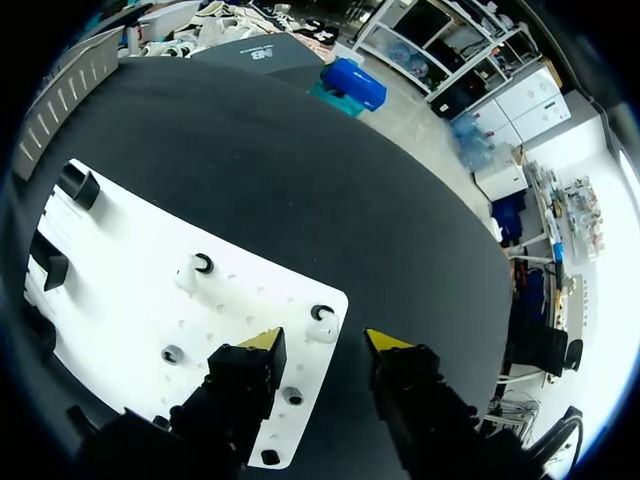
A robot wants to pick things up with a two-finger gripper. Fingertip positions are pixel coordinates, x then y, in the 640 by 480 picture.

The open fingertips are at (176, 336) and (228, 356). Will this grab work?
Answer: No

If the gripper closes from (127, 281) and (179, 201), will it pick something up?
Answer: No

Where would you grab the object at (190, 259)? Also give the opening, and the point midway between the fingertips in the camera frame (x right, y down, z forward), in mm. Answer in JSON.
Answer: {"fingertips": [[175, 261], [224, 282]], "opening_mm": 33, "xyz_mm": [-72, 12, 105]}

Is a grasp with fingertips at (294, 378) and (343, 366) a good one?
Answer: No

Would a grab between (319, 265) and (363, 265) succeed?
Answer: No

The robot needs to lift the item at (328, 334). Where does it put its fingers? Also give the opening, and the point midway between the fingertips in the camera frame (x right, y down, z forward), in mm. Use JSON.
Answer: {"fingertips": [[289, 328], [340, 322]], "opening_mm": 34, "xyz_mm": [-5, 47, 127]}

